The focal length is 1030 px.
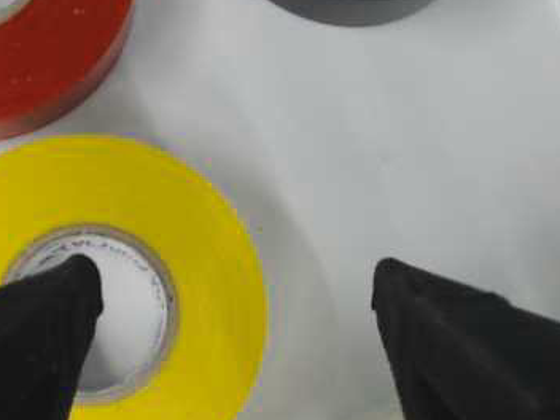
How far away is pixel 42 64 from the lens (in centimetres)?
21.3

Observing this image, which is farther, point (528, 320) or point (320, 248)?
point (320, 248)

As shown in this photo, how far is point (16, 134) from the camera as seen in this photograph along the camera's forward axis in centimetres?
22.5

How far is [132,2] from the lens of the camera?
0.220 m

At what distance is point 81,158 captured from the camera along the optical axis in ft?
0.696

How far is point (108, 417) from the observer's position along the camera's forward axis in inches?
8.07

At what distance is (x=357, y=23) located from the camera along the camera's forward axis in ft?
0.796

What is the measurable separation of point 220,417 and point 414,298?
8.7 cm

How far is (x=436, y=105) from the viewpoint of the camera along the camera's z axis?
0.811 ft

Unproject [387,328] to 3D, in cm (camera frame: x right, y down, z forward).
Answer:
(1.6, 1.7, 15.0)

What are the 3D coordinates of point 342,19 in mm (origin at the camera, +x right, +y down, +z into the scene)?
(15, -44, 242)

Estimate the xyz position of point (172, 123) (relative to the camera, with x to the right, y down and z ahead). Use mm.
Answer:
(-24, -20, 235)

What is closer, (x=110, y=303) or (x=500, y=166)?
(x=110, y=303)

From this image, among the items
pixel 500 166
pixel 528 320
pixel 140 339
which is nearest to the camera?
pixel 528 320

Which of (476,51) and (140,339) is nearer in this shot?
(140,339)

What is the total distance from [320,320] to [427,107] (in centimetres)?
5.7

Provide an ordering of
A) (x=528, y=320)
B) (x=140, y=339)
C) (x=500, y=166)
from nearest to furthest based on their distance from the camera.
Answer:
1. (x=528, y=320)
2. (x=140, y=339)
3. (x=500, y=166)

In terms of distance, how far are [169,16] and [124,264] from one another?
58 mm

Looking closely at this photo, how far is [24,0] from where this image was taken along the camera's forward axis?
0.702 feet

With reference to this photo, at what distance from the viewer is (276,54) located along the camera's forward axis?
24.2 cm

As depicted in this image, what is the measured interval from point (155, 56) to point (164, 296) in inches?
2.29

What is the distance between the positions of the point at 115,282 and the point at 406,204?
7.0cm
